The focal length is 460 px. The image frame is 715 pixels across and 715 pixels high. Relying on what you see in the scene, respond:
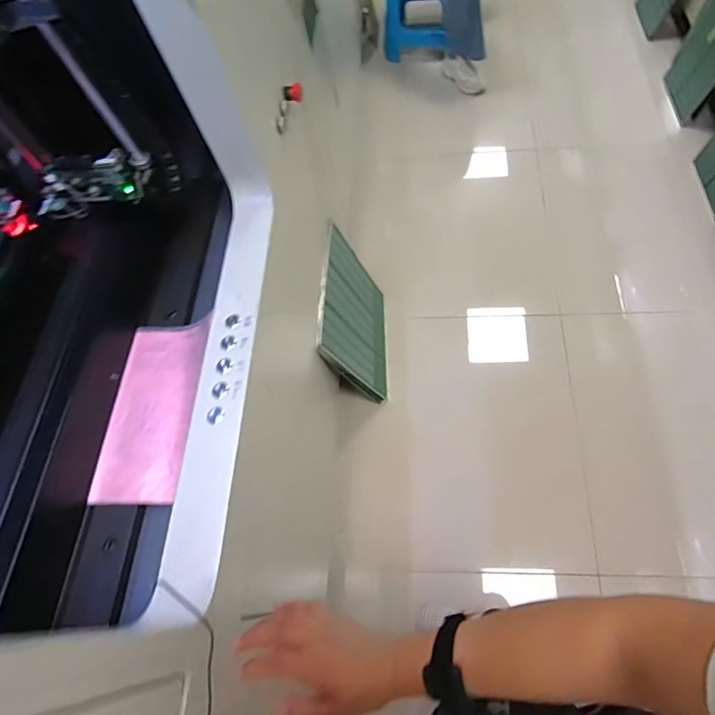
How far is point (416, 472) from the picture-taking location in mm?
1481

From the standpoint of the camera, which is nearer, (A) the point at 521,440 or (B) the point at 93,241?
(B) the point at 93,241

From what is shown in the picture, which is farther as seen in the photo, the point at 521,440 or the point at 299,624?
the point at 521,440

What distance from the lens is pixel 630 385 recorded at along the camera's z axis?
1.393 meters

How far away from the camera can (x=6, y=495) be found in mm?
707

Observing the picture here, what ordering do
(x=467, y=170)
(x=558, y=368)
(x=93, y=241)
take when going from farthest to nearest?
(x=467, y=170)
(x=558, y=368)
(x=93, y=241)

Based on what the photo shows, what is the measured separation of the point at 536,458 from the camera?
4.773 ft

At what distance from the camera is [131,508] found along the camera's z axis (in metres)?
0.762

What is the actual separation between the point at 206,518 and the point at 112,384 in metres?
0.337

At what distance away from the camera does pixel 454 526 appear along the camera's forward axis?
4.783 ft

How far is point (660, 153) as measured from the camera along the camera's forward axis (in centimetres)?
161.6

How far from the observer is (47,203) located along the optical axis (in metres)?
0.825

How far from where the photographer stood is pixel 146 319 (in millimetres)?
914

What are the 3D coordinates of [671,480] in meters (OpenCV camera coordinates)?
(0.970, 0.379, 1.327)

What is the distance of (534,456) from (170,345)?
1.137m

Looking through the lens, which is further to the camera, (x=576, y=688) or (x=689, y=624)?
(x=576, y=688)

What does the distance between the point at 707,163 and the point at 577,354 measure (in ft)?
2.811

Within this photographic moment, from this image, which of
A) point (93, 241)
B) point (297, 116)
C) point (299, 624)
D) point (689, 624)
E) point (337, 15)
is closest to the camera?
point (689, 624)

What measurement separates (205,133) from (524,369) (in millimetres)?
1149

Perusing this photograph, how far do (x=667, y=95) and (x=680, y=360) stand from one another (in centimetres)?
123.7

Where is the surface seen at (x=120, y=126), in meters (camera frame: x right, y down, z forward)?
(-0.430, -0.424, 0.914)

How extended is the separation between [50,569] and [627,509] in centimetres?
140.0

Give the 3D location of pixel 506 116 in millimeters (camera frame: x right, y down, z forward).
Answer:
(682, -1083, 2037)
